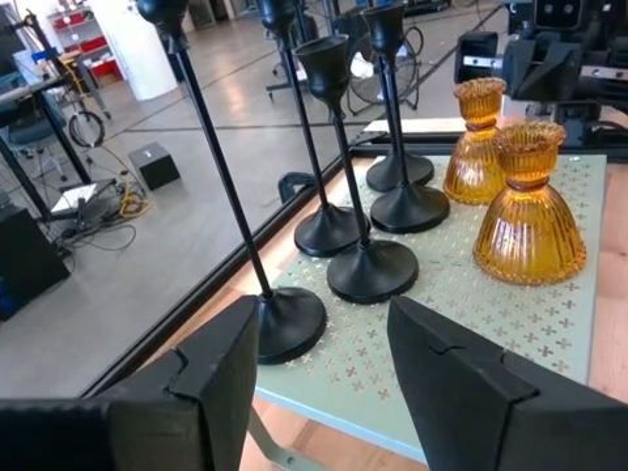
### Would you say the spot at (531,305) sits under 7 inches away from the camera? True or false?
false

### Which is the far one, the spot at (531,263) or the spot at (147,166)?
the spot at (147,166)

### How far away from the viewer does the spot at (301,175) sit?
29.4 inches

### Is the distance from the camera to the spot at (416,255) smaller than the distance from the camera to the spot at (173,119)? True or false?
true

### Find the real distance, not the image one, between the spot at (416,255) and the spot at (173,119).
186.8 inches

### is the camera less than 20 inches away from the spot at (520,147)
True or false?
true

